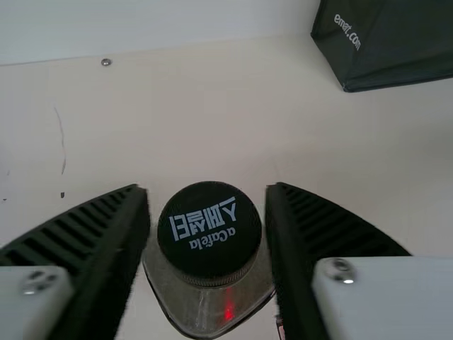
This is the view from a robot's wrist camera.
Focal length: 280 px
required jaw opening for the black cap (inches) ... 1.6
viewer distance to the black cap (inches) ... 4.1
